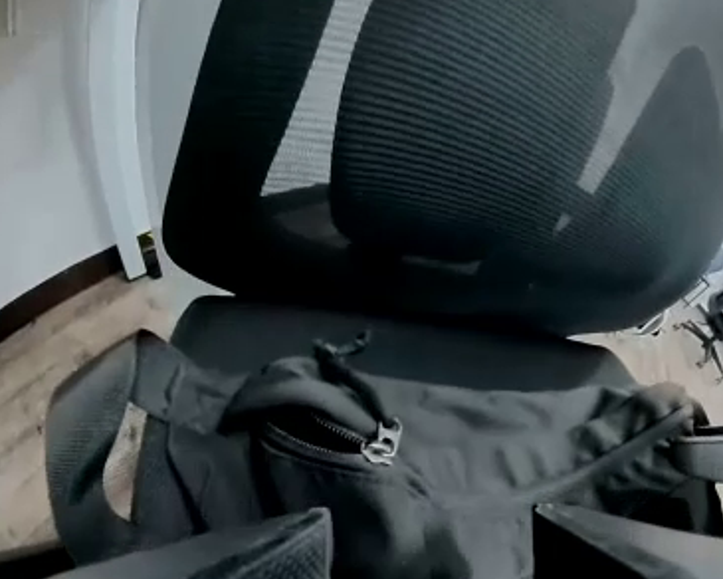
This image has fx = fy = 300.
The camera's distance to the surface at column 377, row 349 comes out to 0.230 m.
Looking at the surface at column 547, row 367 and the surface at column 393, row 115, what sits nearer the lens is the surface at column 393, row 115.
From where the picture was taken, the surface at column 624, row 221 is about 0.178 m away.
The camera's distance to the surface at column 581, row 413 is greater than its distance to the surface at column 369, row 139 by 0.037 m.
